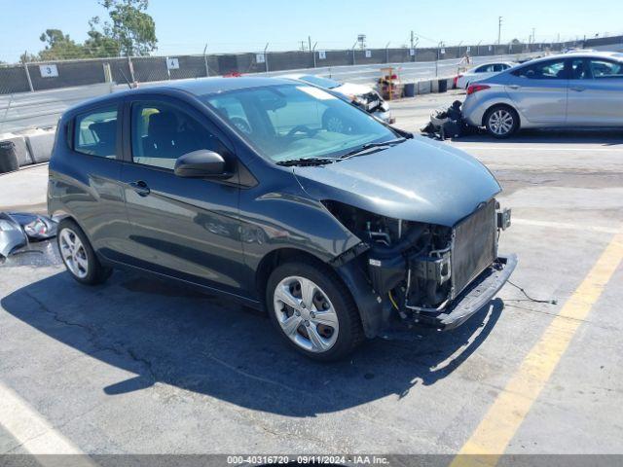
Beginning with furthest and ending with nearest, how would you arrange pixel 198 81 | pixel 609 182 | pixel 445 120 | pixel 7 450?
pixel 445 120
pixel 609 182
pixel 198 81
pixel 7 450

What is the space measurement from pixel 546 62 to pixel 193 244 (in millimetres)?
9094

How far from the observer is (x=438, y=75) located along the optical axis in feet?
116

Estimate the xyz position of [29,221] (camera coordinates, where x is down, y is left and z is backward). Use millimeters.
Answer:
(-160, 3713, -7281)

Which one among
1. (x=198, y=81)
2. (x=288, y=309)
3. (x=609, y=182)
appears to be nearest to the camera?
(x=288, y=309)

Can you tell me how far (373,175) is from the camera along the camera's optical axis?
364 centimetres

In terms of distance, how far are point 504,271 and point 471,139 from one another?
26.9 ft

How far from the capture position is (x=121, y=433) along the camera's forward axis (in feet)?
10.6

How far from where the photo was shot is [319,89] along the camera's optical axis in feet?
17.0

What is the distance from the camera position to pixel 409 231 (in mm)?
3471

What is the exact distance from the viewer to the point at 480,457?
2.77m

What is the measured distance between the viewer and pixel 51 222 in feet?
24.4

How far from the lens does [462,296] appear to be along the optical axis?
3.69 meters

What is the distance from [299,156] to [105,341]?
211cm

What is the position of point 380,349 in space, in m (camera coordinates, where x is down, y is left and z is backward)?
(0.81, -0.48, -3.84)

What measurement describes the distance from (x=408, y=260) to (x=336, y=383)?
913 mm

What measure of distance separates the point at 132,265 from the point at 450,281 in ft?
9.23

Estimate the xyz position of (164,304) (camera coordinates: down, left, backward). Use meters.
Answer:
(0.63, 1.32, -4.96)

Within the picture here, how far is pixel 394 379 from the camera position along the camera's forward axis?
3.47 m

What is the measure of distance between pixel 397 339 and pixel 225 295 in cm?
143

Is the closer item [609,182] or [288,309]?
[288,309]

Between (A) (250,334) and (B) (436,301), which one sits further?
(A) (250,334)
